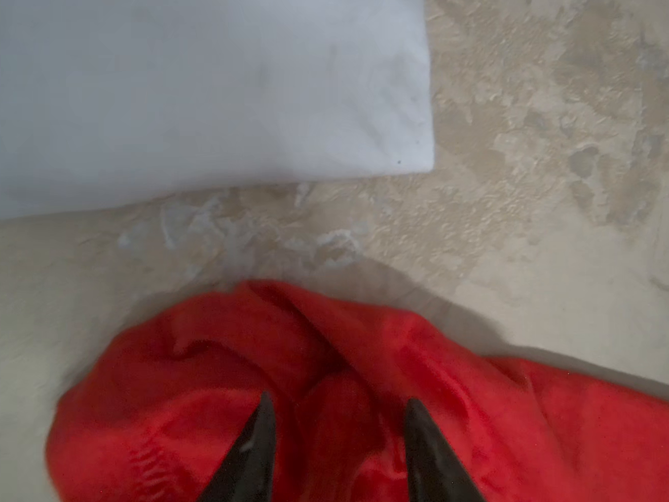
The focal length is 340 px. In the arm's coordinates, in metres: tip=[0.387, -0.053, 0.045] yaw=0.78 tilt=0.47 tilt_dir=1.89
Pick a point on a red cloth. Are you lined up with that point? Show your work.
Red cloth: pixel (582, 456)
Spot straight below the gripper: (317, 365)
Offset right in the picture ≈ 0.100 m
Offset up in the picture ≈ -0.037 m
Picture right, in the arm's axes = (cos(yaw), sin(yaw)) = (cos(0.78), sin(0.78)) = (0.711, 0.703)
Picture up, in the arm's axes = (-sin(yaw), cos(yaw)) = (-0.703, 0.711)
Move = offset right × picture right + offset up × picture up = 0.100 × (0.711, 0.703) + (-0.037) × (-0.703, 0.711) = (0.097, 0.044) m
New position = tip + move = (0.387, -0.053) + (0.097, 0.044) = (0.484, -0.009) m
Distance to move = √(0.097² + 0.044²) = 0.107 m
Lined up (within 0.02 m)? 0.107 ≥ 0.02, so no
